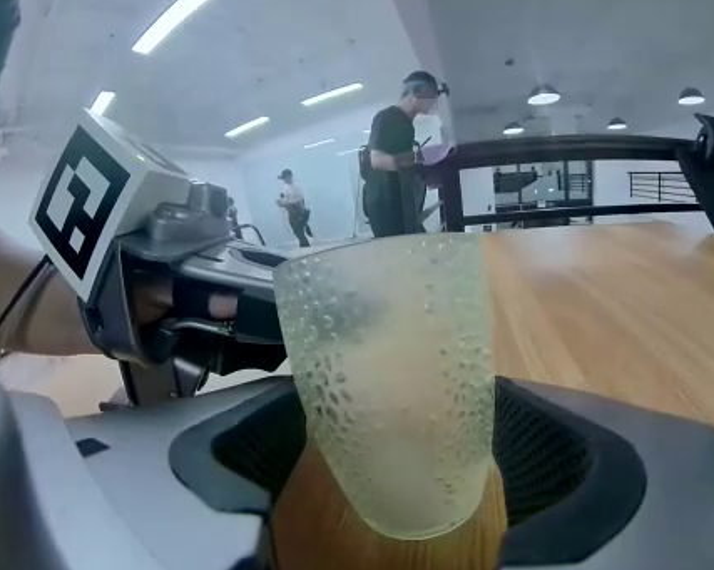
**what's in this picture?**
a close-up of a greenish translucent cup between dark gripper jaws over a wooden surface, with people standing in a bright room behind.

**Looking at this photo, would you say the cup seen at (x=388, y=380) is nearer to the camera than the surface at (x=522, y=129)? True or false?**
True

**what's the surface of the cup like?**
it's covered in small raised bumps that look like droplets.

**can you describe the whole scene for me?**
a gripper's dark-padded jaws are around a pale, see-through cup above a wooden surface, and a second gripper-like device with a black and white marker is on the left. behind them is a big white room with ceiling lights, where a person in a dark shirt and headgear stands near a black frame. another person in a light top and cap is further back.

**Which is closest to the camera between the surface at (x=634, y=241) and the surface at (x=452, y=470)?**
surface at (x=452, y=470)

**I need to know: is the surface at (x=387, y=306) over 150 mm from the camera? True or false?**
False

